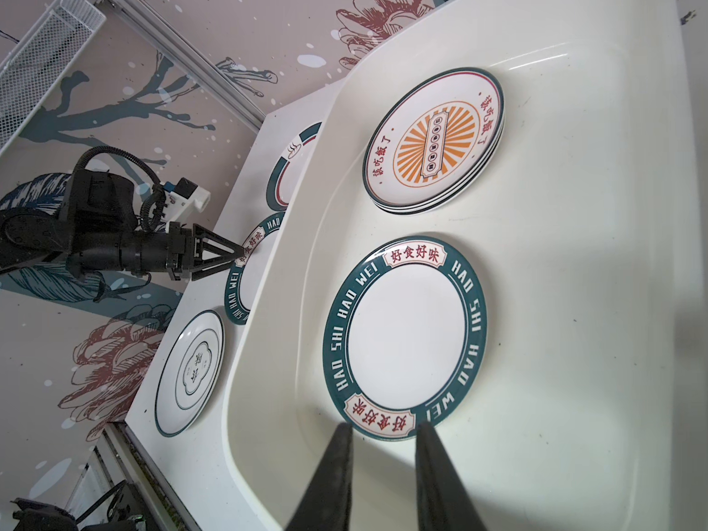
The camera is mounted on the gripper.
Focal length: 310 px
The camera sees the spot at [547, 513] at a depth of 184 mm.
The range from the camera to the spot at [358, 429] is 271 mm.
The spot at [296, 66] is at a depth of 662 mm.
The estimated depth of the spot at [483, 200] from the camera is 297 mm.
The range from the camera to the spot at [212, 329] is 546 mm.
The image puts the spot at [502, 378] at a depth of 229 mm.
